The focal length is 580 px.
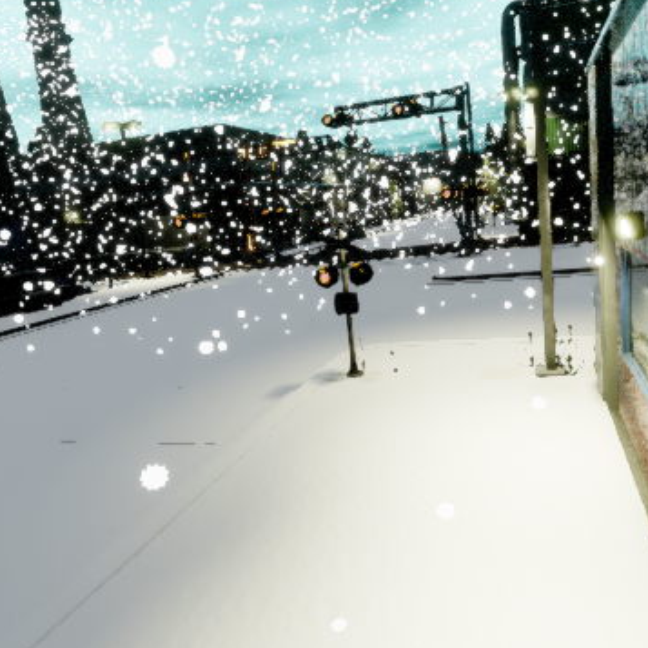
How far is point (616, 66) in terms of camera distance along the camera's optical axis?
7143 mm

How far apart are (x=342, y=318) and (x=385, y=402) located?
956 cm

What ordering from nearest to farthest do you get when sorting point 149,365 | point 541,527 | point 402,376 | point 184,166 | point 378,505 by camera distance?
point 541,527, point 378,505, point 402,376, point 149,365, point 184,166

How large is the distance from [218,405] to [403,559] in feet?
22.5

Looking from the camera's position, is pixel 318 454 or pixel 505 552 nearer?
pixel 505 552

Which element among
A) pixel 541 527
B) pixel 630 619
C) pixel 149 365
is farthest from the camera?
pixel 149 365

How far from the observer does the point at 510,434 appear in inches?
306

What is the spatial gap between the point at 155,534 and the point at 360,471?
2475mm

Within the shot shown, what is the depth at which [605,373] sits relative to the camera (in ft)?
27.5

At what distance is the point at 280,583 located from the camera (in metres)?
5.28

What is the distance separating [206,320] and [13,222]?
87.4 ft

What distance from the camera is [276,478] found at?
7.43m

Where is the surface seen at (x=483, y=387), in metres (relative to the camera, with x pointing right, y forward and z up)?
(2.78, 9.83, -1.10)

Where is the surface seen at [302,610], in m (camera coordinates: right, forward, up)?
(-0.16, 4.87, -2.39)

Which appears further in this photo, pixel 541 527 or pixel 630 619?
pixel 541 527

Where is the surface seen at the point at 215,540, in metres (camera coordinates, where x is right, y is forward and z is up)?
(-1.12, 6.20, -2.26)

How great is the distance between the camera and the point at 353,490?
681 centimetres

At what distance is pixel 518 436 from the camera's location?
769cm

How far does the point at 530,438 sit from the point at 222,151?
44246 mm

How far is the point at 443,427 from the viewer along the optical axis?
832cm

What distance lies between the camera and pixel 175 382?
45.2 feet

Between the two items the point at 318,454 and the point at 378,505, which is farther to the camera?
the point at 318,454

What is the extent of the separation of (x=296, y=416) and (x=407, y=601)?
5.01 meters
